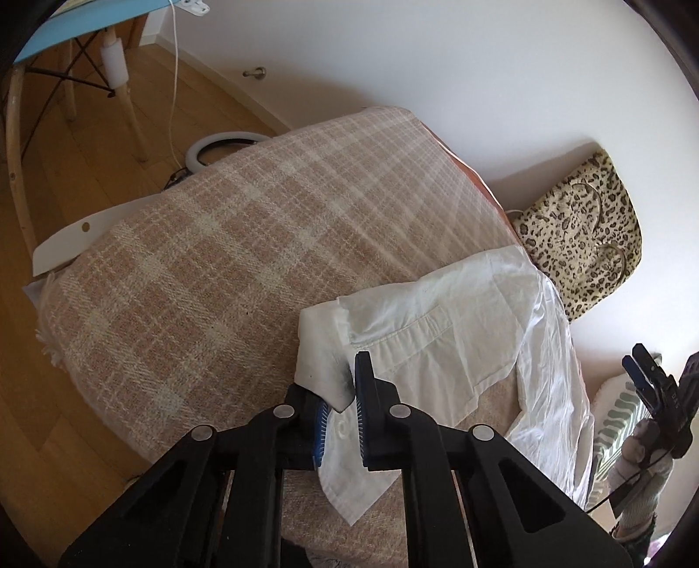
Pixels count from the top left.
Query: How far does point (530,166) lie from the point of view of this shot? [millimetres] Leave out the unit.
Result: 505
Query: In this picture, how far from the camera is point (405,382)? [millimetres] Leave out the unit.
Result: 145
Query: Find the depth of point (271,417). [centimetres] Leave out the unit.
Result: 7.3
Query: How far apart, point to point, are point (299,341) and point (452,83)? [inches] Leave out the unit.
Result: 27.2
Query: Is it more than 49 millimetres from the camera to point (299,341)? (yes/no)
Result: Yes
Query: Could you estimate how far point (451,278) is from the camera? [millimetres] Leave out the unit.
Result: 200
